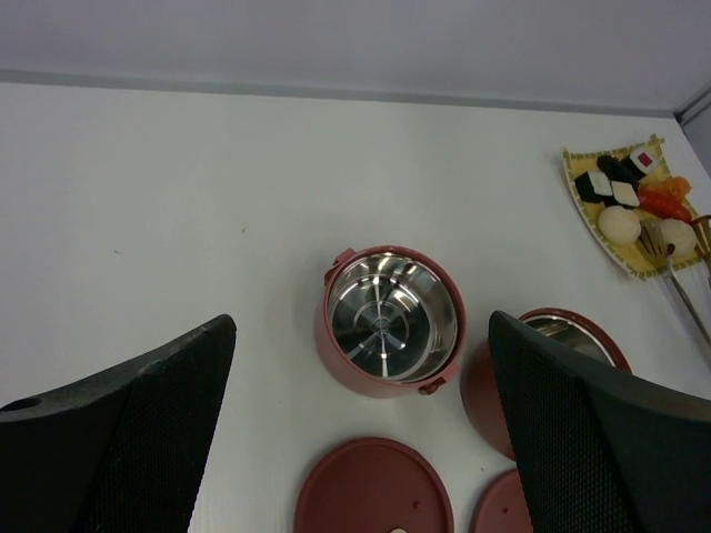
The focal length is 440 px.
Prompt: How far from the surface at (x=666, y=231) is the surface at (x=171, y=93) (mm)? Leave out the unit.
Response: 693

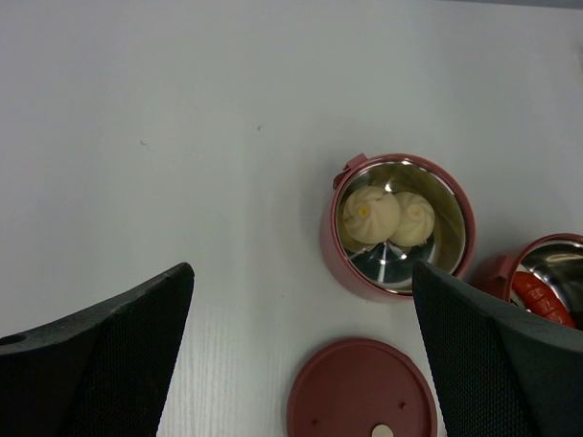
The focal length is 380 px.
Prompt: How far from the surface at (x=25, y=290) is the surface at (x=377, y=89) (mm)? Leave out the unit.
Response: 444

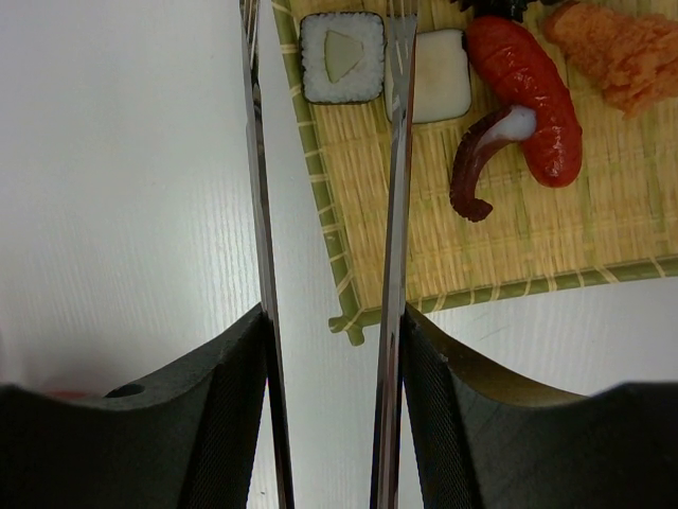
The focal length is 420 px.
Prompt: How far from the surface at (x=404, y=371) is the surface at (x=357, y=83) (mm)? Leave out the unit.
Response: 141

